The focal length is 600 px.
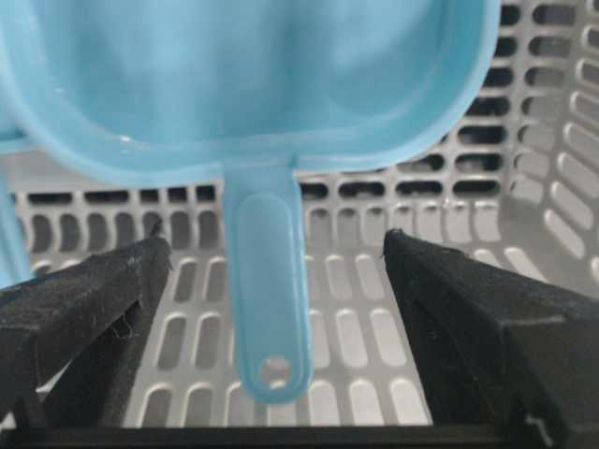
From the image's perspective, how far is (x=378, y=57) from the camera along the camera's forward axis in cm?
20.1

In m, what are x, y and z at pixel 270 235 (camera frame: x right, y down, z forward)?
(-0.006, 0.005, 0.196)

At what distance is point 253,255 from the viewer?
197 millimetres

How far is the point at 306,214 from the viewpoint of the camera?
12.28 inches

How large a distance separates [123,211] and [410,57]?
179mm

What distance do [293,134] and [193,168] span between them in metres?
0.04

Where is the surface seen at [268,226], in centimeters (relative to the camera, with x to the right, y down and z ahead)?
(-0.7, 0.2, 19.5)

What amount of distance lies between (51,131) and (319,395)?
14.2 centimetres

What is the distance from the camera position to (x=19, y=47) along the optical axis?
180mm

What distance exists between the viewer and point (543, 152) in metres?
0.29

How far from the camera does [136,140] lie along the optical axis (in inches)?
7.96

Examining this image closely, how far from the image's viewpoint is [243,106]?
20.6cm

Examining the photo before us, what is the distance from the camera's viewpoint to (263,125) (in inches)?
8.20

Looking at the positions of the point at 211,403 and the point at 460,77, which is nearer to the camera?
the point at 460,77

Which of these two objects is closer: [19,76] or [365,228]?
[19,76]

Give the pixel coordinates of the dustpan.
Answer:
[244,85]

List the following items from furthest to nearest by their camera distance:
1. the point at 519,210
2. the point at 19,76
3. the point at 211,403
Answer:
the point at 519,210, the point at 211,403, the point at 19,76

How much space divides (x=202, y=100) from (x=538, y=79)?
174 mm
